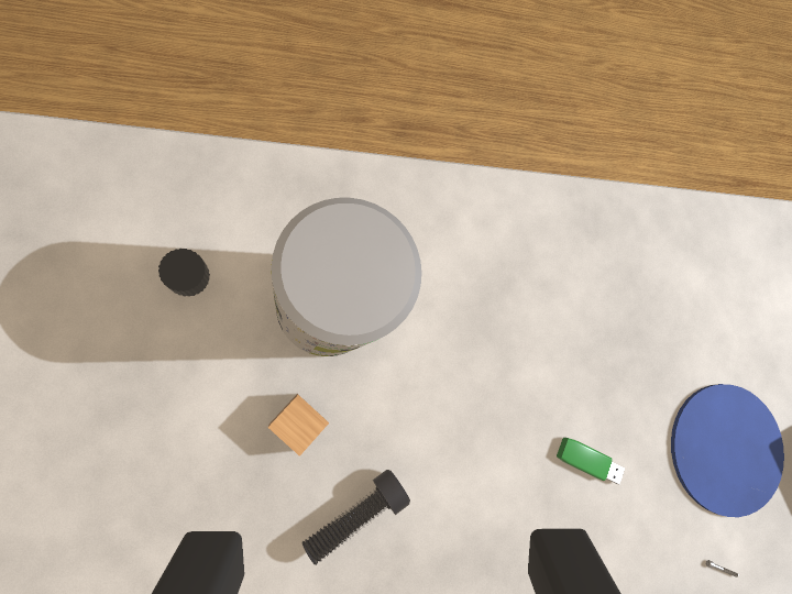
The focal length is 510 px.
Input: What is the distance that the fingertips are from the cube seen at [298, 425] (cm)? A rough figure will do. Leave out the unit.
Output: 19
Input: how far left right up down to get on the can seen at [343, 276]
In cm, please. A rough figure will do. Leave out the unit. Positive means right and down.
Output: [-2, -4]
Input: Quick sanity check: is the coaster seen at [727, 450] closer than 90 cm to the end effector tips? Yes or no?
Output: yes
Input: Teleop here — fingers closer to the cap seen at [184, 272] or the bolt seen at [719, 568]?
Output: cap
